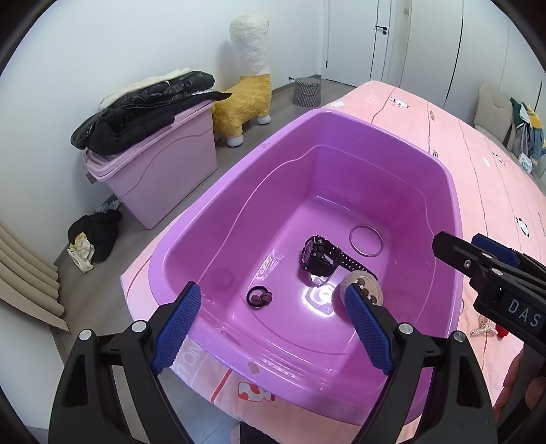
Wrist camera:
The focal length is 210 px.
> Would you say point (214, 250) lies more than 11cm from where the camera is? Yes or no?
yes
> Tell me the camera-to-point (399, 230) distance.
35.1cm
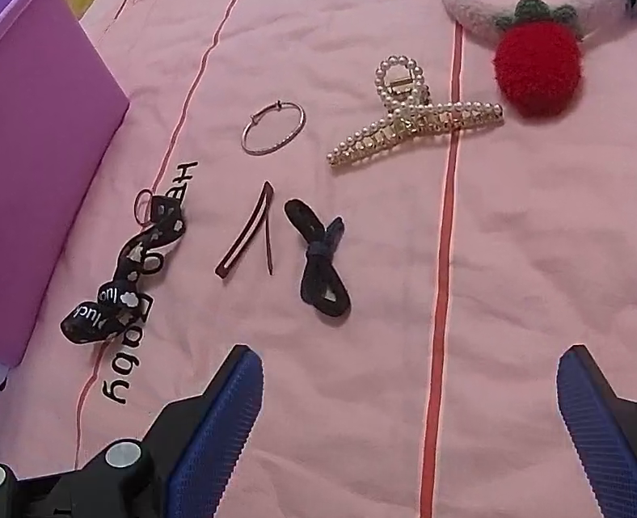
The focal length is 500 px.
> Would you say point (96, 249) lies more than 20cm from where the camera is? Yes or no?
yes
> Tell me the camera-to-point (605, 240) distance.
21.9cm
